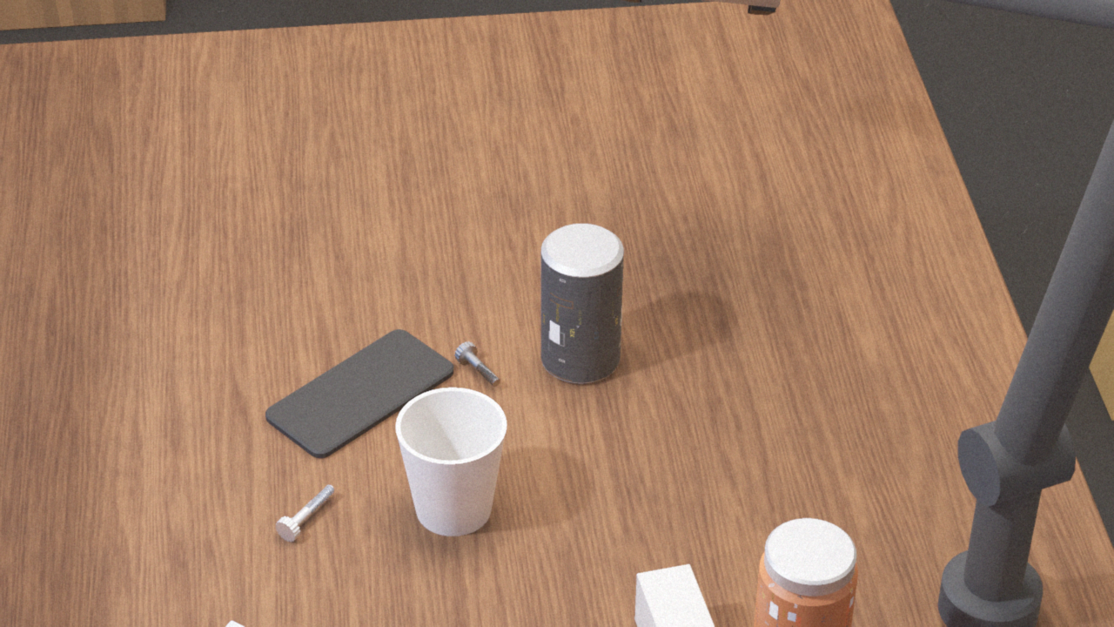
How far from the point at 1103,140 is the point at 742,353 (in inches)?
66.01

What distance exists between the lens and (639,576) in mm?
1716

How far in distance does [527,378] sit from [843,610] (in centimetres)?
42.7

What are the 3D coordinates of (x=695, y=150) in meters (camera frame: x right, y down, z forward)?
(0.128, -0.151, 2.192)

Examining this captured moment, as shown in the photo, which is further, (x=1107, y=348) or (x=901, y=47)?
(x=1107, y=348)

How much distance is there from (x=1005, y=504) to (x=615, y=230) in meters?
0.556

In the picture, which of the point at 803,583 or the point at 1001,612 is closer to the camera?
the point at 803,583

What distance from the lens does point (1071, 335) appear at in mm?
1514

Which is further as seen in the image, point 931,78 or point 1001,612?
point 931,78

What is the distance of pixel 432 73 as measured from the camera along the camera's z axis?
7.491ft

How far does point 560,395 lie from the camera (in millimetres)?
1937

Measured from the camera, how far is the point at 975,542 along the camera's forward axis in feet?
5.578

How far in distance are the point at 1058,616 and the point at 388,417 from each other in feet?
1.804

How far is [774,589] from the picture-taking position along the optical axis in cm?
161.2

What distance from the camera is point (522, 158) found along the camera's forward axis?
2180 millimetres

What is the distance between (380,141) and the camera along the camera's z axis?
7.216 feet

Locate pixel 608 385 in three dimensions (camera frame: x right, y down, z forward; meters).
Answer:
(0.043, 0.059, 1.947)
